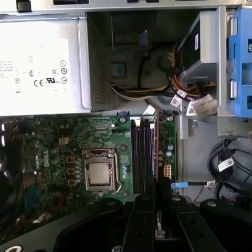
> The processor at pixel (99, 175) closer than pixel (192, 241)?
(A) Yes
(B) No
B
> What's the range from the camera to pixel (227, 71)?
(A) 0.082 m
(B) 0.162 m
B
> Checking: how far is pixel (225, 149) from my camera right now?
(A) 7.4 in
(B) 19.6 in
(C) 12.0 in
C
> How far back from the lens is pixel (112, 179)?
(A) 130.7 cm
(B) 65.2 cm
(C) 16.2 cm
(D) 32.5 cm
D
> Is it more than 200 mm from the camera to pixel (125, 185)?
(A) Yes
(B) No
A
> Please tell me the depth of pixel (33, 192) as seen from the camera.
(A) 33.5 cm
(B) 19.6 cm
A
